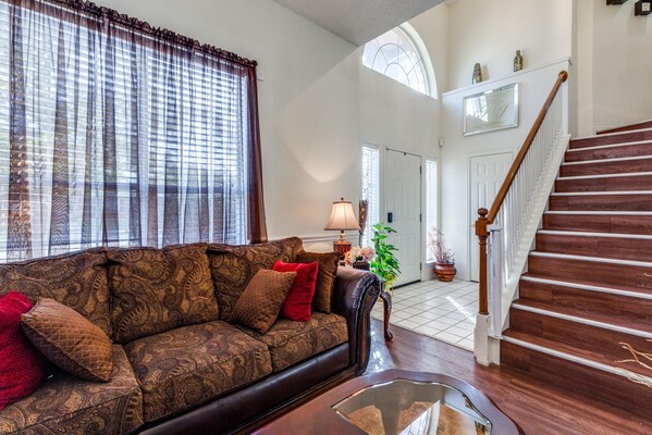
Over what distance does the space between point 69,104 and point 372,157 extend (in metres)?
3.30

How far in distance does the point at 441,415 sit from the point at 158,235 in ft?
6.51

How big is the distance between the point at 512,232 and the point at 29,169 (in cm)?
342

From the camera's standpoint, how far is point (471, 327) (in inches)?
125

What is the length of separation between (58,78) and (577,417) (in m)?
3.56

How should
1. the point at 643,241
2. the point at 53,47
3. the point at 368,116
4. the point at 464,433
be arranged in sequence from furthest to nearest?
the point at 368,116, the point at 643,241, the point at 53,47, the point at 464,433

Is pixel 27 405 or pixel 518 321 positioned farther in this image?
pixel 518 321

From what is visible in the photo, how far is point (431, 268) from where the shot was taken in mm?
5346

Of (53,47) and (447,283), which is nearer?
(53,47)

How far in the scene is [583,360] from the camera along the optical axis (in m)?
2.11

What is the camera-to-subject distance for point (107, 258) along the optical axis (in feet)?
6.06

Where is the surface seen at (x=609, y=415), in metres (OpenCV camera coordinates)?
(1.62, 1.14, 1.89)

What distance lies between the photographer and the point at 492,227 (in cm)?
248

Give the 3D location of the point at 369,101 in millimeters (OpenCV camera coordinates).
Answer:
(575, -1532, 4285)

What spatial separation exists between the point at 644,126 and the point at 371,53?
3512mm

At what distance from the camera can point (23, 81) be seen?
1.78 meters

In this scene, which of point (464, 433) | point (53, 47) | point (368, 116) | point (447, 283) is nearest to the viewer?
point (464, 433)

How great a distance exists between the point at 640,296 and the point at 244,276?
268cm

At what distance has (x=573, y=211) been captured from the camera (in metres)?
3.15

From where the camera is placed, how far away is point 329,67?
3.43 meters

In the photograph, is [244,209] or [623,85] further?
[623,85]

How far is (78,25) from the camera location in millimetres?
1952

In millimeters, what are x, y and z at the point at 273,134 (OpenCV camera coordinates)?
(-473, -756, 2941)
